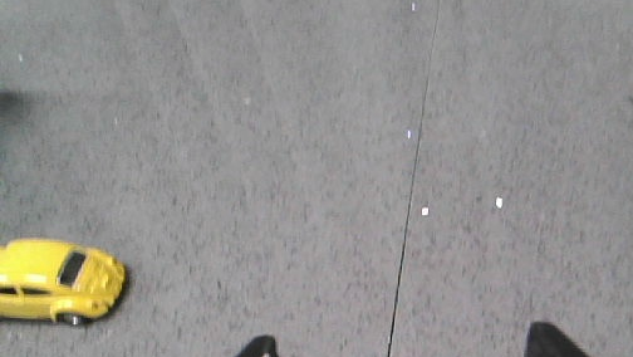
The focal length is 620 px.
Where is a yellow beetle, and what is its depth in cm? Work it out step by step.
Location: (65, 283)
Opposite edges: (55, 320), (65, 243)
Size in pixels = √((65 - 55)² + (320 - 243)²) = 78 px
Physical size ≈ 4.8 cm
Depth = focal length · physical size / size in pixels = 620 · 4.8 / 78 = 38.2 cm
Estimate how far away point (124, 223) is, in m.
0.454
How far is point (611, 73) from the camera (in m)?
0.528
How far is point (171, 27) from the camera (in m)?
0.631
